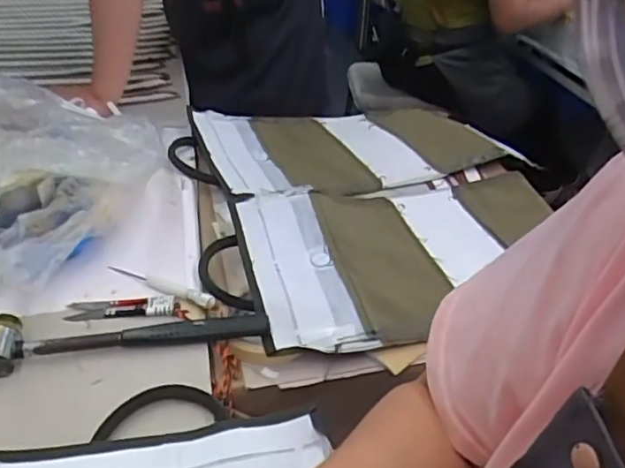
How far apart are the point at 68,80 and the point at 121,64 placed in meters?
0.110

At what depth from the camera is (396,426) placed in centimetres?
32.7

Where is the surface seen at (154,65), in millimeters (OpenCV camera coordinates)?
(-290, -309, 1058)

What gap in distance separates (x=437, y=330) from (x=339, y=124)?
2.000ft

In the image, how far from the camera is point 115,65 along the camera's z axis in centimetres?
101.7

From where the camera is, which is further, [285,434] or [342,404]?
[342,404]

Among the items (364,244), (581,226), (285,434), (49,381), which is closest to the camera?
(581,226)

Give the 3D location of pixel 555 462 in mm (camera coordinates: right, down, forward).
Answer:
(99, 93, 230)

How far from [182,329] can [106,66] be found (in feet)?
2.253

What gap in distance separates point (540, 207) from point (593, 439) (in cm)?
59.4

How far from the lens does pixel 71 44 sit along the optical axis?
1113mm

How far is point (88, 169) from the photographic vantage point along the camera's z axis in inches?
20.88

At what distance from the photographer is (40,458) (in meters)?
0.407

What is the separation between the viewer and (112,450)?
0.417m

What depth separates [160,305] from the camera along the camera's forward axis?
548mm

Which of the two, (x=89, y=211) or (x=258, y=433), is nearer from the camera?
(x=258, y=433)

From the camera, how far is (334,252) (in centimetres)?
60.4

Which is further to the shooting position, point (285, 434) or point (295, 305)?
point (295, 305)

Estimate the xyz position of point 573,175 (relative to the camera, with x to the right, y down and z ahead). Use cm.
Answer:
(92.9, -20.9, 201.5)

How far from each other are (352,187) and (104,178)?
0.326m

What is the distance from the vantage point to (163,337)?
510 mm

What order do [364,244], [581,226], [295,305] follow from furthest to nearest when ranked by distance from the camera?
[364,244]
[295,305]
[581,226]

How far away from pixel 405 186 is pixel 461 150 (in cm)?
15.9
